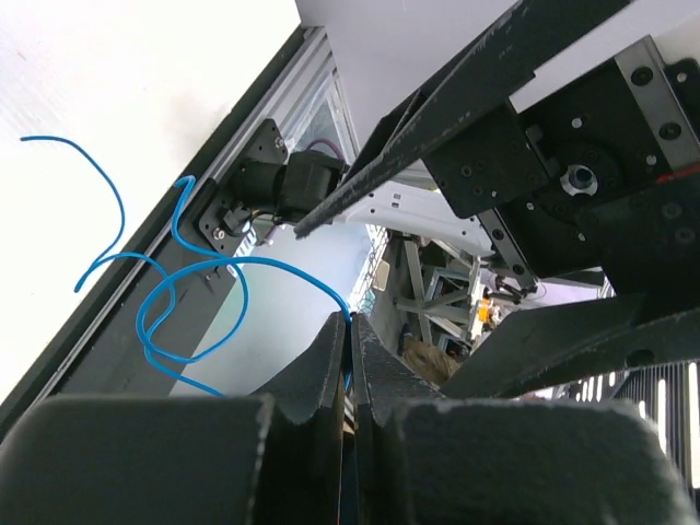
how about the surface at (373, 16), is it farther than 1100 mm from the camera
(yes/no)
no
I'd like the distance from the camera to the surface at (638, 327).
~151 mm
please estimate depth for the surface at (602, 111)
~157 mm
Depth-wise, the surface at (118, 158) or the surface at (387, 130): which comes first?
the surface at (387, 130)
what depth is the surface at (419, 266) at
~4060 mm
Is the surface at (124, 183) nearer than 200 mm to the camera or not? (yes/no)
no
